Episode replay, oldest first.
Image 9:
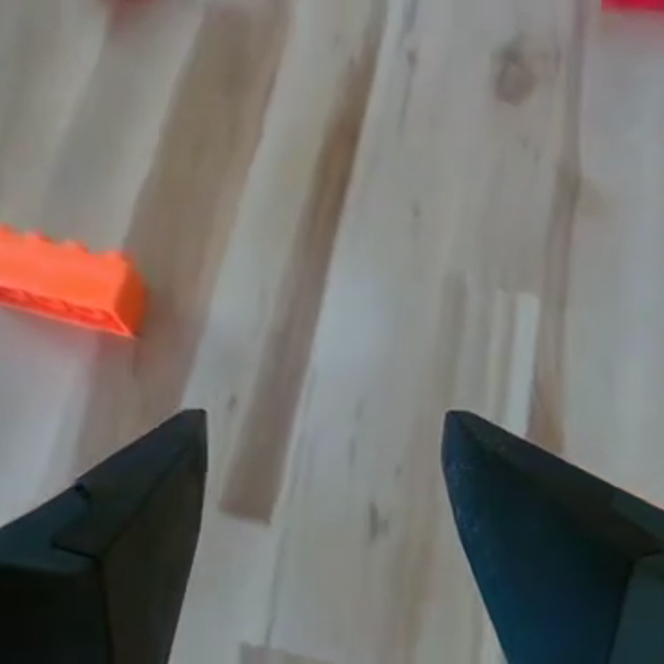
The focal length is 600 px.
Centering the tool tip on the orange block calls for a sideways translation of 9.5 centimeters left.
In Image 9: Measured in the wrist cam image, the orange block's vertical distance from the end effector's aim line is 0.2 centimeters up.
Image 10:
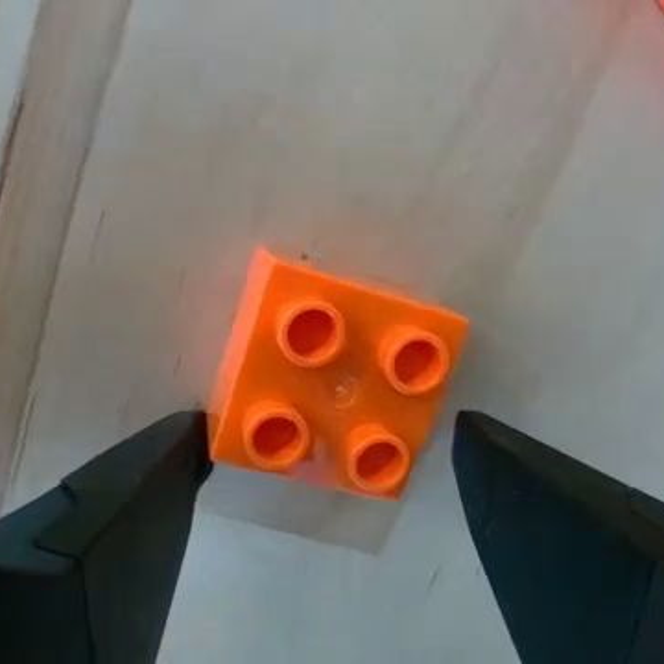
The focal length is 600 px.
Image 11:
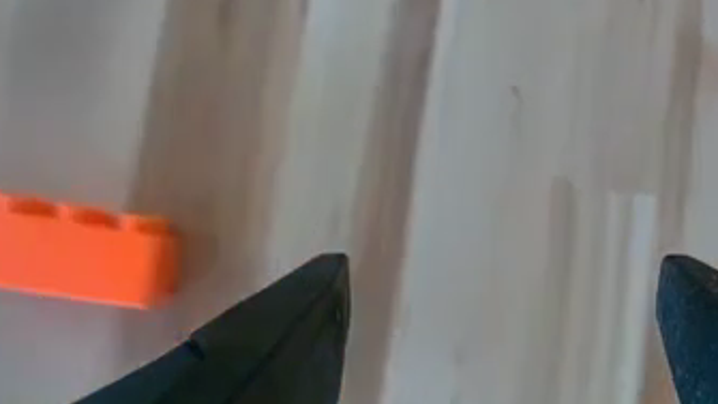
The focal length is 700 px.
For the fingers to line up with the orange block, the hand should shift 12.0 centimeters left.
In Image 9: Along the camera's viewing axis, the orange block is 21.4 centimeters out.
